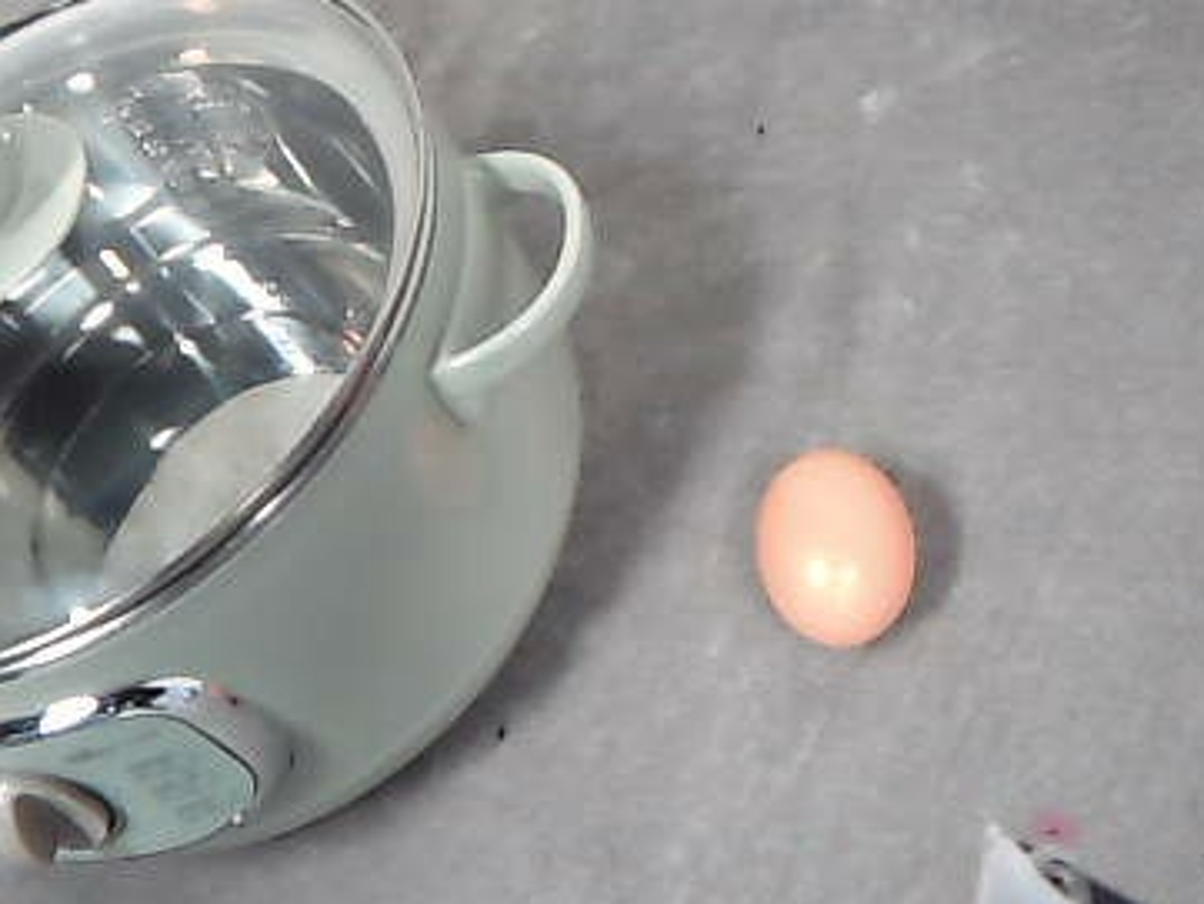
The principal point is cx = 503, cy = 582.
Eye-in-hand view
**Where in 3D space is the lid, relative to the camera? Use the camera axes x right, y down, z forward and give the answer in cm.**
-14.7, -8.5, 50.0

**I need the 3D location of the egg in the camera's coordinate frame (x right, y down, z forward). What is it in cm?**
9.0, -0.9, 40.2

